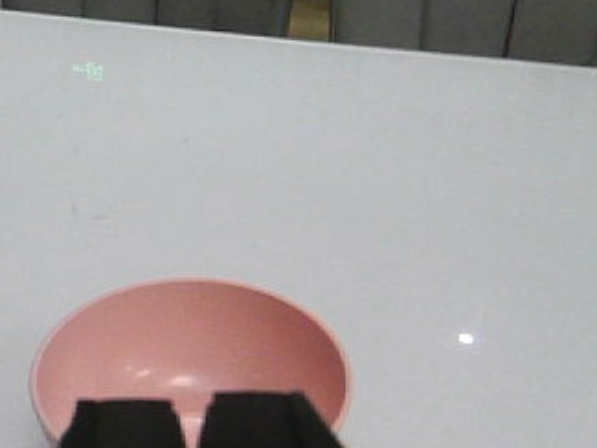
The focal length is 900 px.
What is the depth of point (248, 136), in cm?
71.9
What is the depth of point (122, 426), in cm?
11.0
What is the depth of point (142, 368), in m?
0.43
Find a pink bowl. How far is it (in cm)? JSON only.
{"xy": [182, 340], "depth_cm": 43.6}
